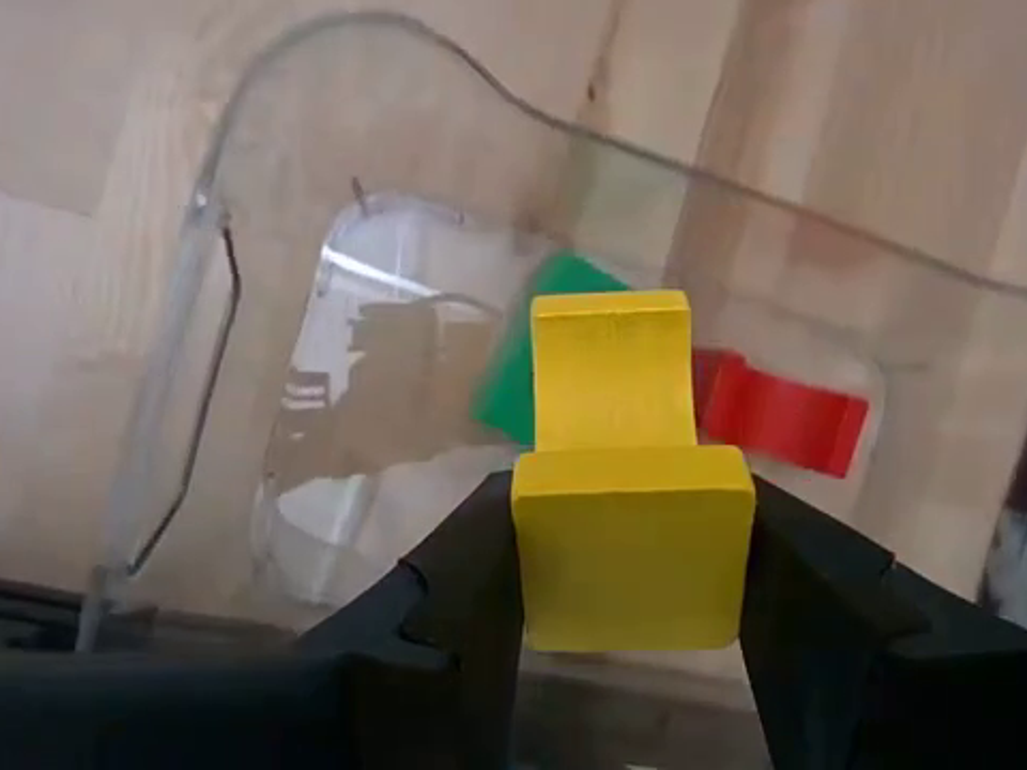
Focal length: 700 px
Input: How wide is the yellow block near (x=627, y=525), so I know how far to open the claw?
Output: 2.9 cm or so.
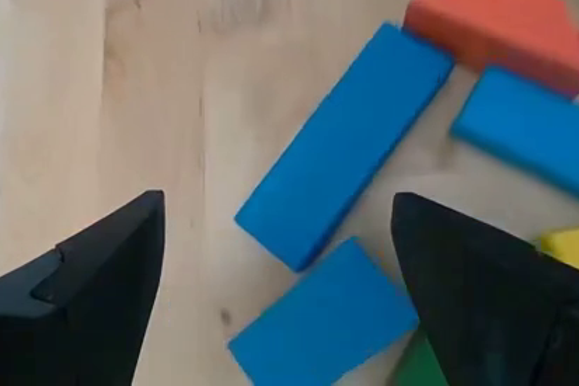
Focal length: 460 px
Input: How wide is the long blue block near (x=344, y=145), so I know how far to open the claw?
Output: 2.9 cm or so.
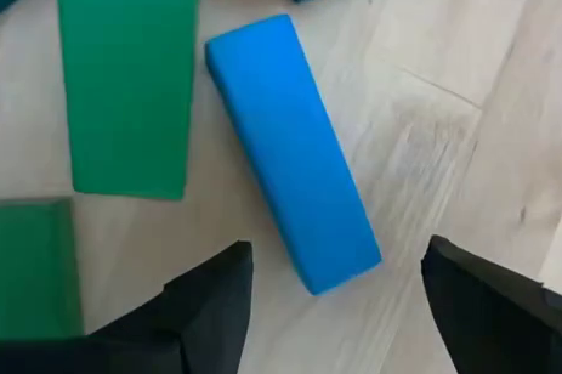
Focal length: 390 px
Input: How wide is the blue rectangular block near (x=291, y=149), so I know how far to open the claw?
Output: 2.4 cm or so.
